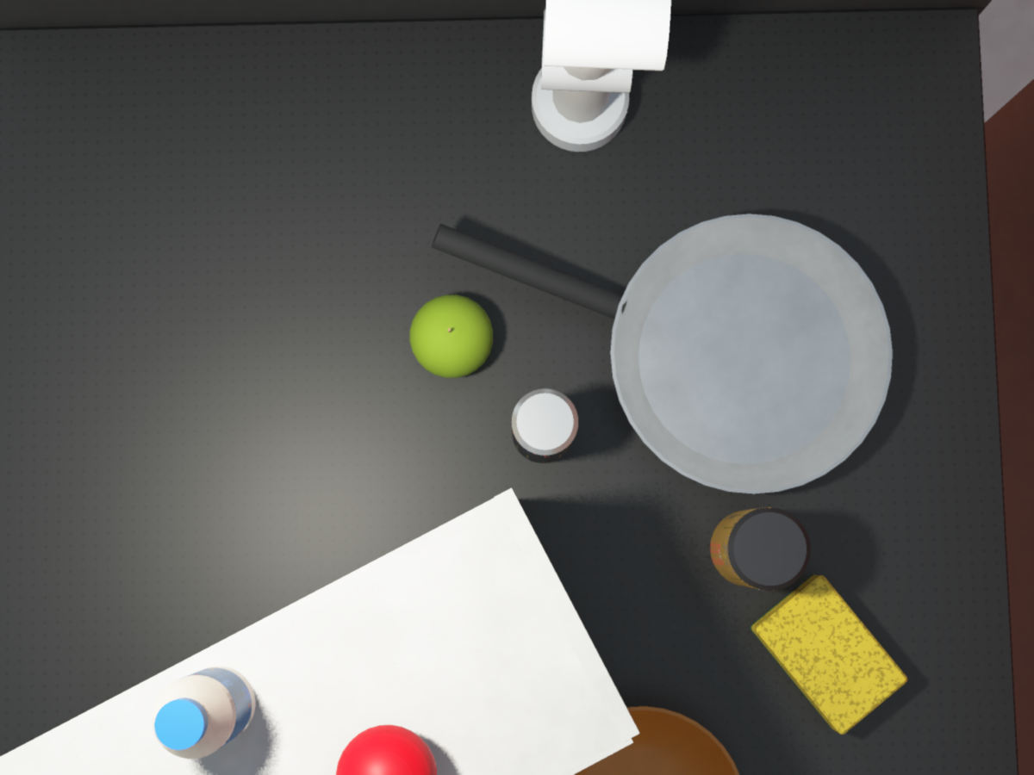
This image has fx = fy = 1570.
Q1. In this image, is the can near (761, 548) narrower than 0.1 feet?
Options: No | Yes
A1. No

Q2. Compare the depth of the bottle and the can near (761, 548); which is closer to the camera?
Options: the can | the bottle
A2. the bottle

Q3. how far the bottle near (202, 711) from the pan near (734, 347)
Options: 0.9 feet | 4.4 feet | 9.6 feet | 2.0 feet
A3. 2.0 feet

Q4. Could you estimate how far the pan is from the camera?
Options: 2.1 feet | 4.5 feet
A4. 4.5 feet

